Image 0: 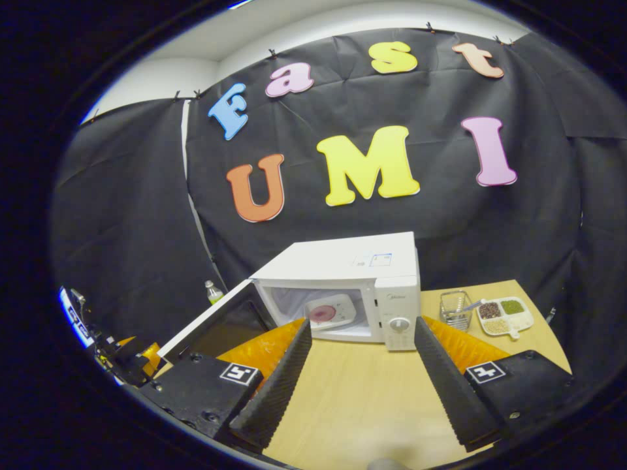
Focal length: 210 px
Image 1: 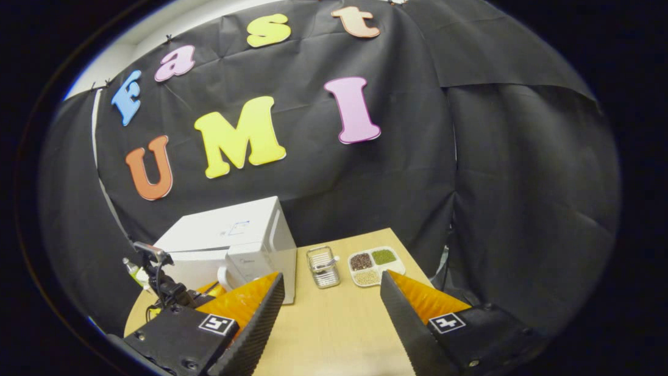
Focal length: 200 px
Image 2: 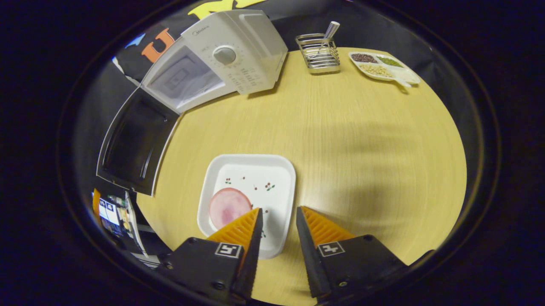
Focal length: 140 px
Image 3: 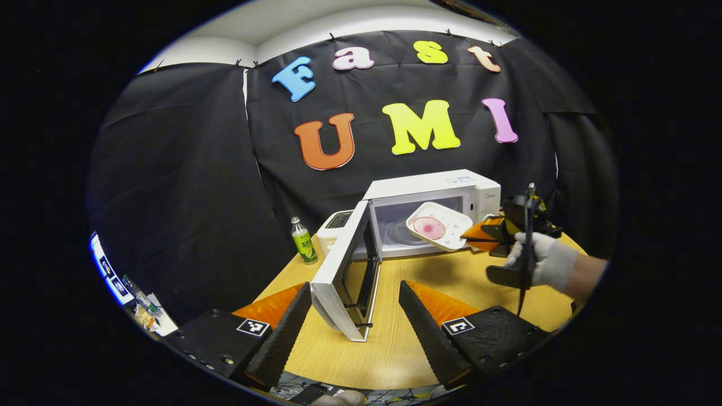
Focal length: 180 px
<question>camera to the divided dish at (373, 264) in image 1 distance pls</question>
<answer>Approx. 0.541 meters.</answer>
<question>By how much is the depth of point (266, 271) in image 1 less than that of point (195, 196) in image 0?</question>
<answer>0.715 meters.</answer>
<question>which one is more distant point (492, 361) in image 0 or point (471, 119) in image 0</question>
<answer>Point (471, 119) in image 0.</answer>
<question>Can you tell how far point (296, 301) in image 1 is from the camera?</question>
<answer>Approx. 0.447 meters.</answer>
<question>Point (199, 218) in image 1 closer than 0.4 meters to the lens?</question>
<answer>No.</answer>
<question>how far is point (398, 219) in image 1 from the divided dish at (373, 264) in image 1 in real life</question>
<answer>Approx. 0.394 meters.</answer>
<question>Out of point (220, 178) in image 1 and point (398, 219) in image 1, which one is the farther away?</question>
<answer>Point (398, 219) in image 1.</answer>
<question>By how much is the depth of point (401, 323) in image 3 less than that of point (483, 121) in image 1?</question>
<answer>0.272 meters.</answer>
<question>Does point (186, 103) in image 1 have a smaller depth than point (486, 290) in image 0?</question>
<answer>No.</answer>
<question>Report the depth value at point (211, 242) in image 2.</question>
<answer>Approx. 0.065 meters.</answer>
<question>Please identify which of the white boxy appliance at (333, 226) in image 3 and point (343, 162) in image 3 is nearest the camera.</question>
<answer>The white boxy appliance at (333, 226) in image 3.</answer>
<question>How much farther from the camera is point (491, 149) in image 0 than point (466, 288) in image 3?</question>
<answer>0.141 meters.</answer>
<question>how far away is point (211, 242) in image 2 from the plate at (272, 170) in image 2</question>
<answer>Approx. 0.130 meters.</answer>
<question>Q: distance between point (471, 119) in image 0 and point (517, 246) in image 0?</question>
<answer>Approx. 0.606 meters.</answer>
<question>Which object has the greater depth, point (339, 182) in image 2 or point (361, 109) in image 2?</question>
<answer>Point (361, 109) in image 2.</answer>
